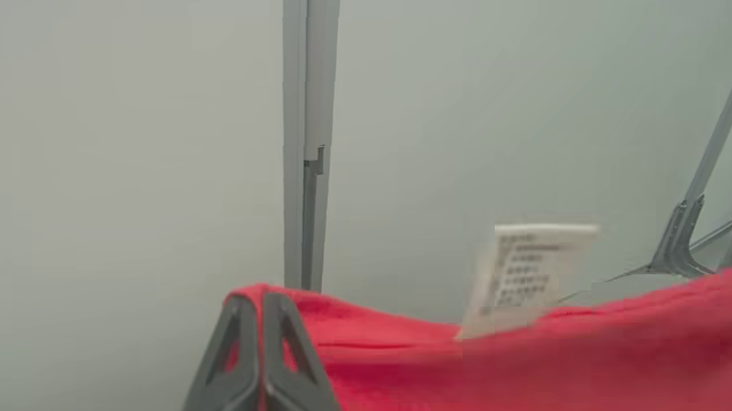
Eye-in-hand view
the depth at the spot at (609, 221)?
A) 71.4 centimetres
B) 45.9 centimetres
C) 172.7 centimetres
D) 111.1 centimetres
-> D
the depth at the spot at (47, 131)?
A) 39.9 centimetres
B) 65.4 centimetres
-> A
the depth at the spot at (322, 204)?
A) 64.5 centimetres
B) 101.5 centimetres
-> A
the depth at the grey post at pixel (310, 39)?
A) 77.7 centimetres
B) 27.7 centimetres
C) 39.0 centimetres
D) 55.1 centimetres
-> D
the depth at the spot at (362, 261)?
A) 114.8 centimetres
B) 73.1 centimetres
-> B
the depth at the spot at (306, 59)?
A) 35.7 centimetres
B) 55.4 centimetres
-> B
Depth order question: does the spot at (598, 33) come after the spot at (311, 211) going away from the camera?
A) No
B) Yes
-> B
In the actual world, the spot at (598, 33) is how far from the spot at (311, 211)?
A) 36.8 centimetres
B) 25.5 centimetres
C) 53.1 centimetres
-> C
